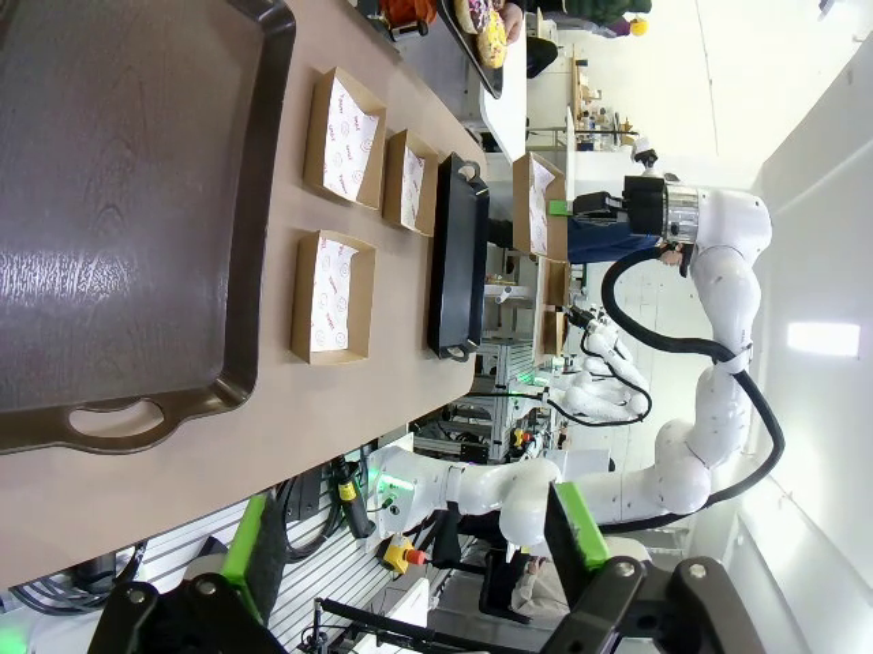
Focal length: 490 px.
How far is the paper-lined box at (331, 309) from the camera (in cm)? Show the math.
Real size ≈ 15.7 cm
Opposite edges: (327, 364), (338, 233)
Size in the image = sqrt((338 - 327)^2 + (364 - 233)^2) = 131 px
Distance from the camera = focal length * real size / size in the image = 490 * 15.7 / 131 = 58.7 cm
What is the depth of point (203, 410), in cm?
37.3
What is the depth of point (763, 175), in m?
3.345
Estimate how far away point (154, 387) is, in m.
0.347
